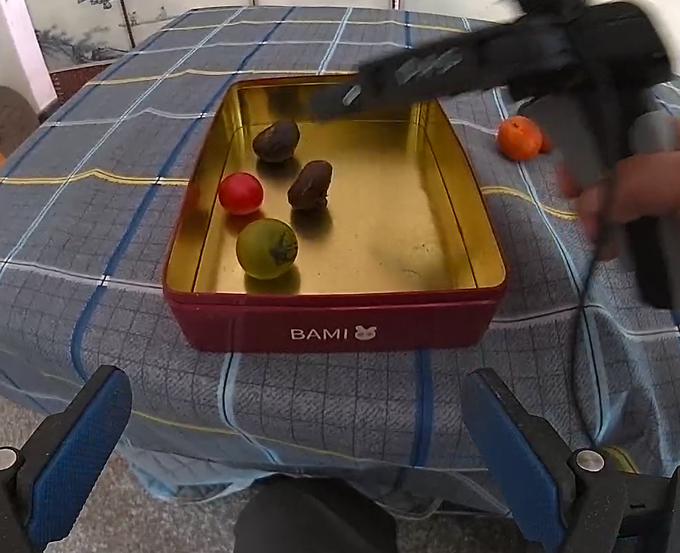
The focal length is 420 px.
Operator: the depth at the point at (152, 324), in metres? No need to be exact.
Robot: 0.24 meters
Operator: the depth at the point at (90, 418), in metres? No need to be exact.
Robot: 0.08 meters
Operator: the depth at the point at (551, 320), in metres? No need to be exact.
Robot: 0.23 meters
Operator: the depth at the point at (475, 134), in metres? No need to be exact.
Robot: 0.36 meters
Operator: the depth at the point at (114, 512), in metres? No need to be exact.
Robot: 0.67 meters
Operator: the depth at the point at (373, 430), in metres? No need to be exact.
Robot: 0.20 meters
Operator: What's the camera's distance to the point at (137, 267), in metres? No need to be exact.
Robot: 0.26 meters
Operator: In the actual world, the point at (475, 134) is how far from the point at (551, 320), in metres? No need to be exact.
Robot: 0.21 meters
